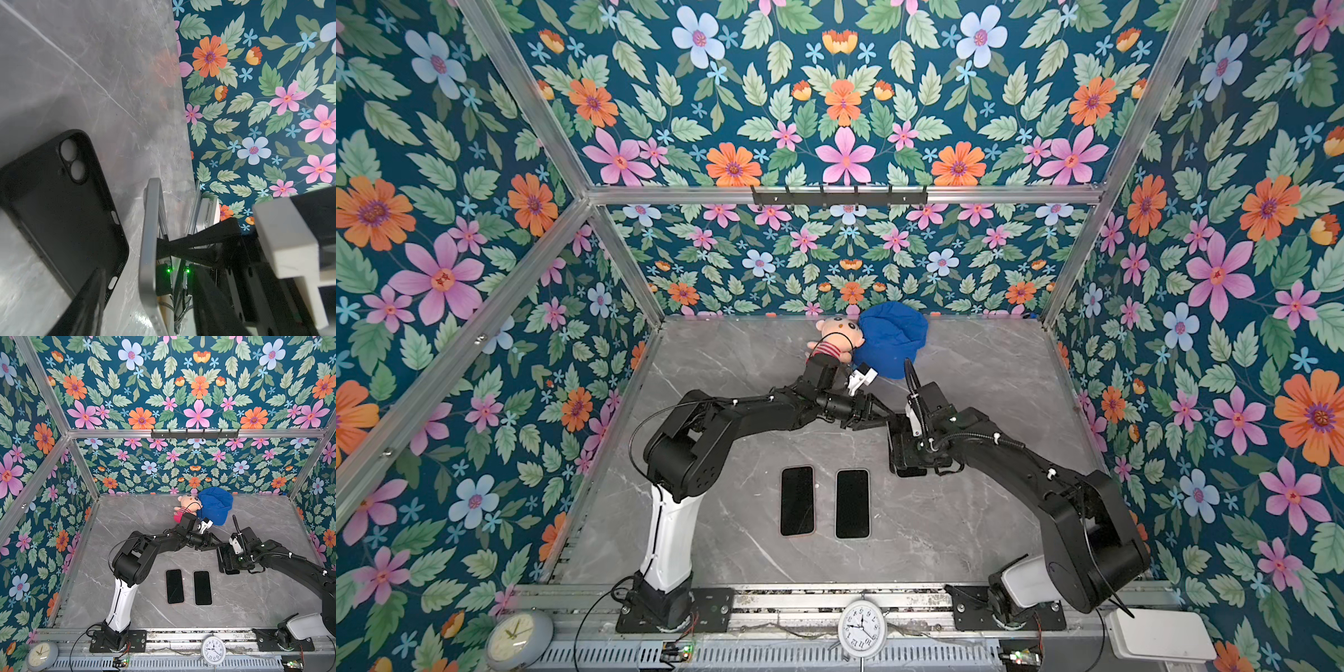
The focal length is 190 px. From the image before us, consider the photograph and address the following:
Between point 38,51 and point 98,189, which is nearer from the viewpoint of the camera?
point 38,51

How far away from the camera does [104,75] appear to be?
0.621 feet

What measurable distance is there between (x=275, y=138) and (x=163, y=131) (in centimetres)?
37.2

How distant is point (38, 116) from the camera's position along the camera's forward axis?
121 mm

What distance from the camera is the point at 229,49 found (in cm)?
47.9

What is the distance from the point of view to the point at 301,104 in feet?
1.633

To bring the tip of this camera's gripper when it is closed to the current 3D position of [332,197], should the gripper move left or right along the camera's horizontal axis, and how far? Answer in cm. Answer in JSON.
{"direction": "right", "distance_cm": 9.4}

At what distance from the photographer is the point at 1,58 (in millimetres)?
100

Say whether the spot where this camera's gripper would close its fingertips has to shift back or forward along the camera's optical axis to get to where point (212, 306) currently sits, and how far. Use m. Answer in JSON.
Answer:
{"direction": "back", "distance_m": 0.023}

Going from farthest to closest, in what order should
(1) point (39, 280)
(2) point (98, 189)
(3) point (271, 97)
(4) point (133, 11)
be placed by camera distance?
(3) point (271, 97) → (4) point (133, 11) → (2) point (98, 189) → (1) point (39, 280)

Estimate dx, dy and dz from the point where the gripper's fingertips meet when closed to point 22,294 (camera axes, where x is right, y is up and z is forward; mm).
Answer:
(-82, -23, 16)

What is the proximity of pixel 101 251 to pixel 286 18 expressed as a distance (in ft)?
1.791

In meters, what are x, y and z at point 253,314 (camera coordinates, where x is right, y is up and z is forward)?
(0.071, -0.116, 0.164)

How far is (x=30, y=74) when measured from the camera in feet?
0.382

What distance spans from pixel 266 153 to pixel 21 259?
61.6cm

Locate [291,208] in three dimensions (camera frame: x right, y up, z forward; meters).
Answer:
(0.066, -0.020, 0.108)

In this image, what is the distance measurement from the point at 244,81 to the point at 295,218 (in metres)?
0.482

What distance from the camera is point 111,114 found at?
200 millimetres

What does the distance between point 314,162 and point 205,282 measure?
2.012 feet

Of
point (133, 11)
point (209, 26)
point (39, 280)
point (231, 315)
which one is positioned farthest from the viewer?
point (209, 26)

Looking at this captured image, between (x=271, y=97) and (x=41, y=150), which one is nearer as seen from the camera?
(x=41, y=150)

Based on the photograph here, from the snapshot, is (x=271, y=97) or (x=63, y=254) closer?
(x=63, y=254)

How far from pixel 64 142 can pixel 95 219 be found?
7.4 centimetres

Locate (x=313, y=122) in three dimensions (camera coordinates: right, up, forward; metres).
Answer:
(0.362, 0.106, 0.511)

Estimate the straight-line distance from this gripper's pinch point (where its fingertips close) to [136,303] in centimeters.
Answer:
20.1

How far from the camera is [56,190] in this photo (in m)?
0.134

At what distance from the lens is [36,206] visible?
11.8 centimetres
